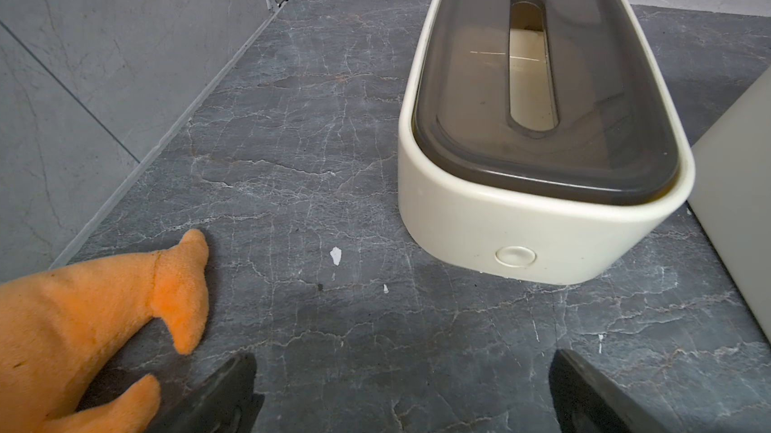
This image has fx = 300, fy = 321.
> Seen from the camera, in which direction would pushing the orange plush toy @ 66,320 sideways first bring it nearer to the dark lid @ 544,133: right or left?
right
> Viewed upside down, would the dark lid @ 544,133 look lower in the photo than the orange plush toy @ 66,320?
yes
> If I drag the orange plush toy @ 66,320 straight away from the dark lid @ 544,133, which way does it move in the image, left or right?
left
